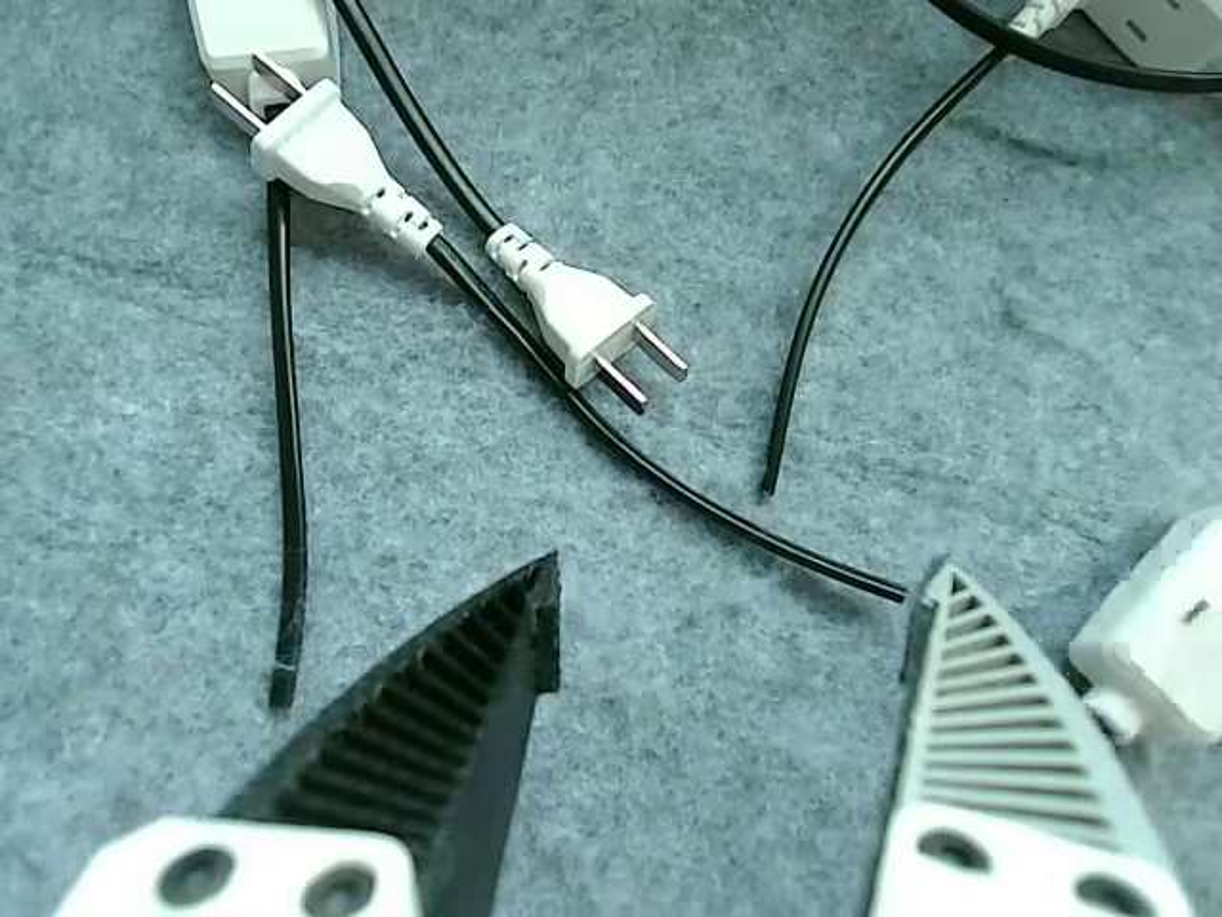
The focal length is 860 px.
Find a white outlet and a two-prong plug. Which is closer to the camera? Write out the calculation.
White outlet: at (1156, 33), depth ≈ 21.8 cm
Two-prong plug: at (316, 148), depth ≈ 18.3 cm
Comparison: 18.3 < 21.8
Answer: two-prong plug
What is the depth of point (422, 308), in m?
0.194
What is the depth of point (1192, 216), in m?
0.219
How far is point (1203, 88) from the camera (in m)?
0.201
